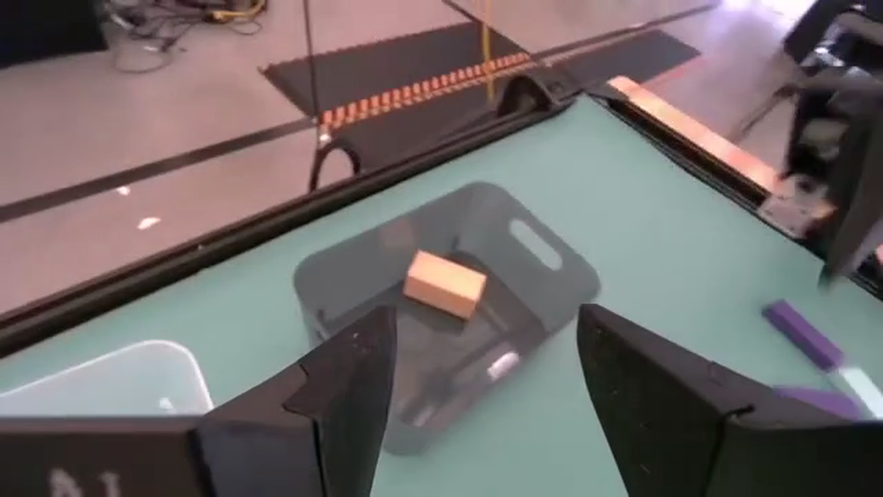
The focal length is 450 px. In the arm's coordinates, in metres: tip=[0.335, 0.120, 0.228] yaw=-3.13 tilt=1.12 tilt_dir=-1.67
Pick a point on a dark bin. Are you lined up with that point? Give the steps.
Dark bin: pixel (552, 296)
Where the gripper would land if it went straight down: below the image
Gap right in the image ≈ 0.128 m
Gap up in the image ≈ 0.179 m
Image right, in the arm's axes = (cos(yaw), sin(yaw)) = (cos(-3.13), sin(-3.13)) = (-1.000, -0.012)
Image up, in the arm's axes = (-sin(yaw), cos(yaw)) = (0.012, -1.000)
Move = gap right × image right + gap up × image up = 0.128 × (-1.000, -0.012) + 0.179 × (0.012, -1.000) = (-0.126, -0.181) m
New position = tip + move = (0.335, 0.120) + (-0.126, -0.181) = (0.209, -0.061) m
Length of the move = √((-0.126)² + (-0.181)²) = 0.221 m
Lined up (within 0.02 m)? 0.221 ≥ 0.02, so no
